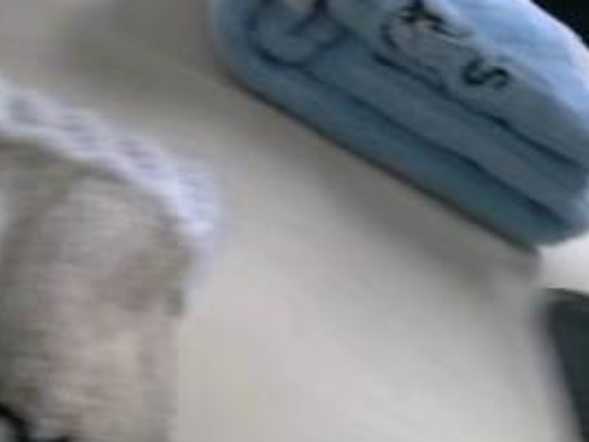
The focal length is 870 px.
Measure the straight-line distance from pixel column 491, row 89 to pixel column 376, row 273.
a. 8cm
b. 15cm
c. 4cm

a. 8cm

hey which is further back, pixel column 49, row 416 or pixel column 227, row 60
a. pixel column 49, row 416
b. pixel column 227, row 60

b. pixel column 227, row 60

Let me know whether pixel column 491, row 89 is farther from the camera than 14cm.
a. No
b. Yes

b. Yes

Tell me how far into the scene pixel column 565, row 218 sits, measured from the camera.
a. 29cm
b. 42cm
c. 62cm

a. 29cm

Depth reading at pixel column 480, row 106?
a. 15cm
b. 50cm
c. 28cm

c. 28cm

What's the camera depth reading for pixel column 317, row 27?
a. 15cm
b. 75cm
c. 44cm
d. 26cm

d. 26cm

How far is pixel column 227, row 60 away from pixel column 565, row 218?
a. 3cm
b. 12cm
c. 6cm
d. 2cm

b. 12cm

